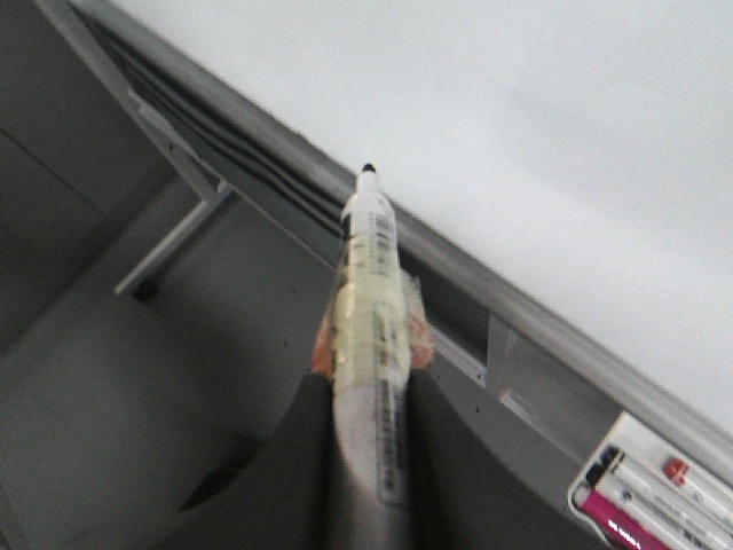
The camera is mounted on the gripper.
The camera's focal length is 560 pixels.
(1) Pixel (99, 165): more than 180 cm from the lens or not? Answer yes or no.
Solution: no
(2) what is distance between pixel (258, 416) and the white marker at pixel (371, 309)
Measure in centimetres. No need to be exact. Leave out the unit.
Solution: 109
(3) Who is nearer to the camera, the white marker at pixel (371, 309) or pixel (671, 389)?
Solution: white marker at pixel (371, 309)
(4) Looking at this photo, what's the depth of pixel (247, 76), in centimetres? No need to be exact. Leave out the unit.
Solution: 34
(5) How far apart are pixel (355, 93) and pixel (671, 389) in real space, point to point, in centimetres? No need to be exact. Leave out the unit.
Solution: 21
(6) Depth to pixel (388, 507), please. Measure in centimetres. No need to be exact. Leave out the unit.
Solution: 8
